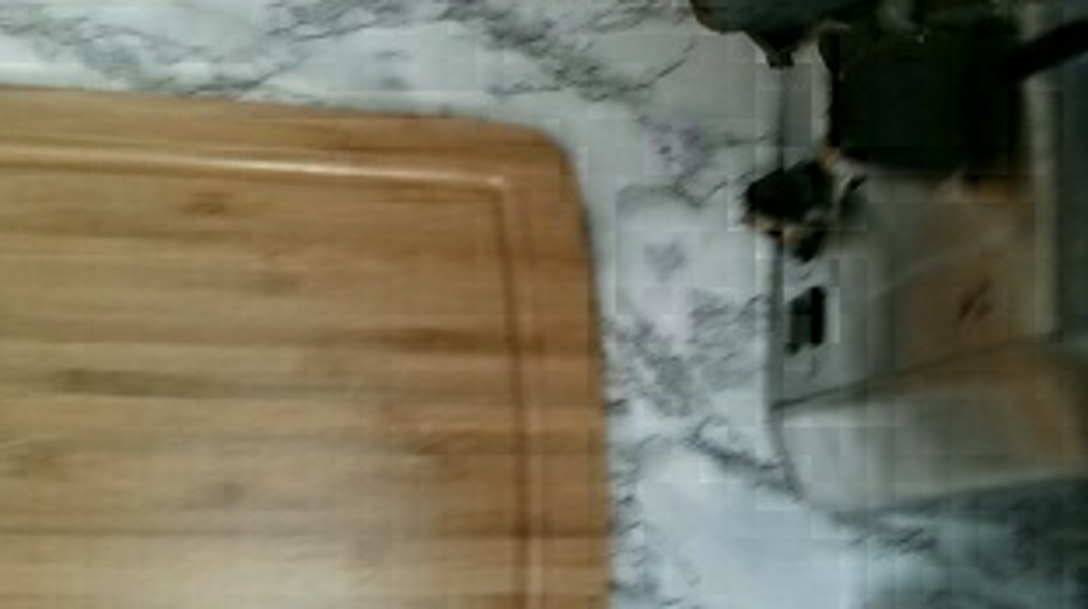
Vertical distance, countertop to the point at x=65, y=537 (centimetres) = 2.1
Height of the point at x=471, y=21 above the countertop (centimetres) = 0.0
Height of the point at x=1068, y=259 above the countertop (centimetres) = 16.2
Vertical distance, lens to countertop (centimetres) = 33.4
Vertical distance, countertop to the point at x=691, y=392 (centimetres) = 0.0
